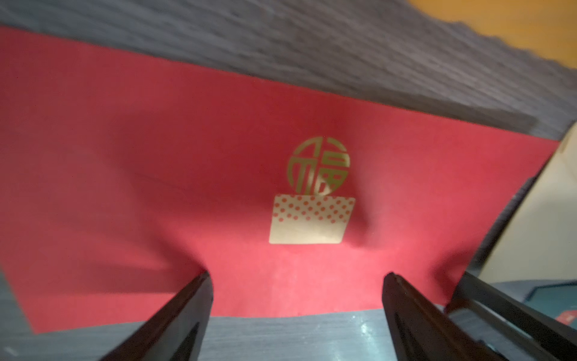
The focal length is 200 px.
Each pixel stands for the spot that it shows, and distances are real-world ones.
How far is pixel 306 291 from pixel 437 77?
4.29 inches

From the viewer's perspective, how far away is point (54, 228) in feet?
0.226

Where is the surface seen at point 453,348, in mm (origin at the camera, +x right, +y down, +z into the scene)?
(46, 46, 57)

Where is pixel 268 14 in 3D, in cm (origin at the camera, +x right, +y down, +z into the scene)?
(-0.7, -4.3, 5.8)

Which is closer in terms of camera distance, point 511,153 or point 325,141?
point 325,141

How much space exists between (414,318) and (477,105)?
0.279 feet

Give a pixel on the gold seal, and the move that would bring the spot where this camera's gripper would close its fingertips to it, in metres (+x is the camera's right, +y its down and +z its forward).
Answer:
(335, 159), offset (0.016, -0.056, -0.017)

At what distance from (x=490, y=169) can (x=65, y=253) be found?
18.6cm

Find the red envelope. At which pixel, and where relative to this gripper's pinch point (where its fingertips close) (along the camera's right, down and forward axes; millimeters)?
(156, 162), offset (-45, -54, -29)

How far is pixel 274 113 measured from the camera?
2.64 inches

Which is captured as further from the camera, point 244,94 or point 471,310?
point 471,310

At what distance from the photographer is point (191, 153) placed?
67mm

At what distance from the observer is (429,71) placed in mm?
75

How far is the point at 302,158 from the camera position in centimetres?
7.5

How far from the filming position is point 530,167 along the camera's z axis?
0.346ft

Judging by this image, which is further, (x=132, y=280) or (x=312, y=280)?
(x=312, y=280)

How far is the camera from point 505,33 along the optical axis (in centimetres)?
7.4

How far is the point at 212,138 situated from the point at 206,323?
0.082m

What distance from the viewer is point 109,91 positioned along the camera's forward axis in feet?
0.187
